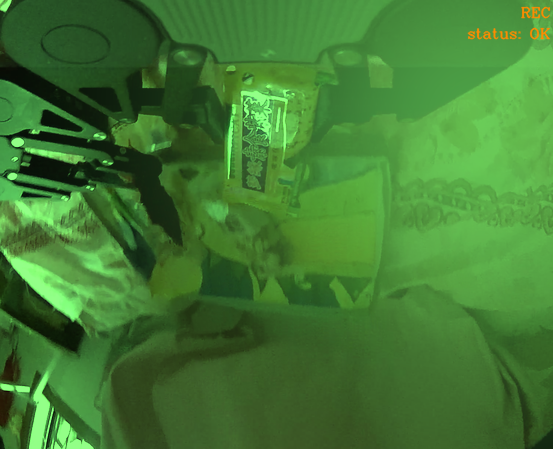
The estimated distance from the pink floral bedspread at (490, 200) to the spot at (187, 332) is 21.8 inches.
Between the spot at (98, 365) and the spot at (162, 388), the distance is 20.1 inches.
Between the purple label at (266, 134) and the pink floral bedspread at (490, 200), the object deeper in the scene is the pink floral bedspread.
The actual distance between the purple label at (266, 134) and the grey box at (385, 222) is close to 5.5 inches.
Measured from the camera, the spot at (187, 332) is 20.3 inches away.
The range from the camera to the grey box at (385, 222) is 8.8 inches.
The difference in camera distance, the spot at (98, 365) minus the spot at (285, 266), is 16.5 inches.
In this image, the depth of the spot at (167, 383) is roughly 18.5 inches.
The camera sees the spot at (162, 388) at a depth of 18.1 inches.
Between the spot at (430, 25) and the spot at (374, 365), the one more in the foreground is the spot at (430, 25).
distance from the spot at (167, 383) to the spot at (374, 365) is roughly 16.2 inches
